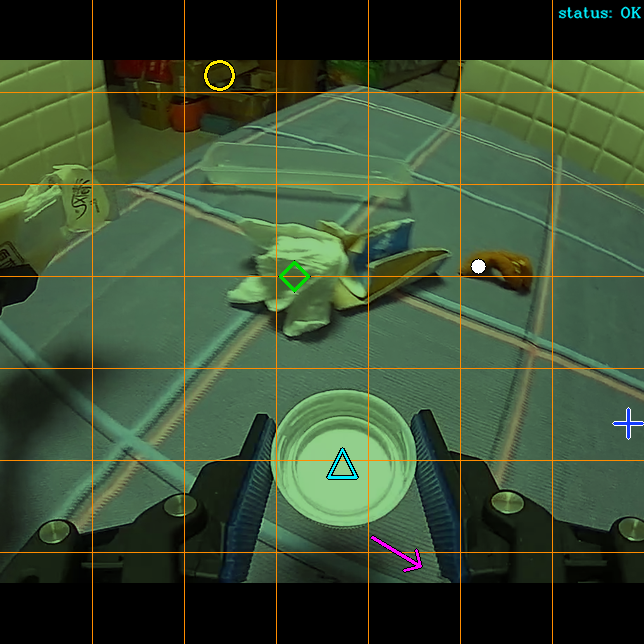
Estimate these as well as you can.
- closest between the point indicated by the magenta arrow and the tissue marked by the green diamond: the point indicated by the magenta arrow
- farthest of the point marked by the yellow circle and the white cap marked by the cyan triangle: the point marked by the yellow circle
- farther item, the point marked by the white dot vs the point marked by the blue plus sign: the point marked by the white dot
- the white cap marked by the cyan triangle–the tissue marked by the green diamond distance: 122 mm
